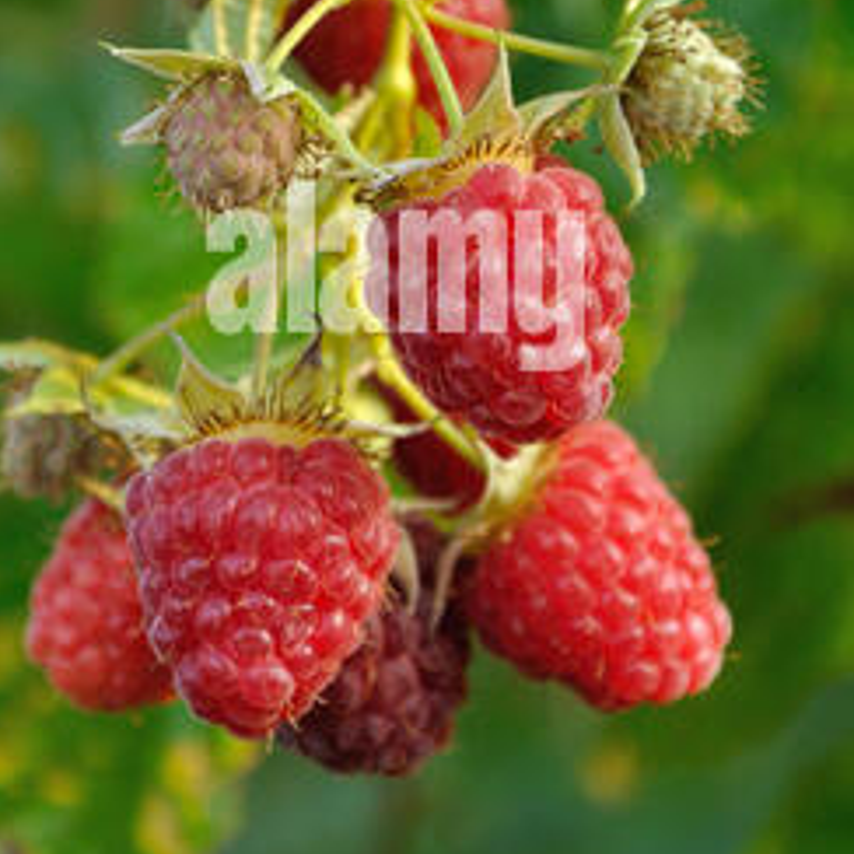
- How far off is the unripe green raspberry at [687, 85] from whoever took this picture?
[1] 10 cm [2] 21 cm
- 2
- depth from camera for the raspberry at [260, 572]
[1] 32 cm [2] 10 cm [3] 15 cm [4] 22 cm
- 4
- Checking: how far is the raspberry at [260, 572] from the spot at [278, 5]?
[1] 3 cm [2] 4 cm [3] 2 cm [4] 7 cm
- 2
- From this vantage point, how far off is the spot at [278, 5]?
[1] 23 cm [2] 12 cm
- 1
- Depth to the spot at [33, 365], please.
[1] 23 cm [2] 57 cm [3] 37 cm
- 1
- what depth is the spot at [684, 610] at
[1] 24 cm [2] 43 cm
- 1
- the depth at the spot at [376, 666]?
[1] 33 cm [2] 22 cm
- 2
- how far is the unripe green raspberry at [687, 85] from the spot at [376, 666] in real life
Report lengths in centimetres. No need to be exact.
- 5 cm
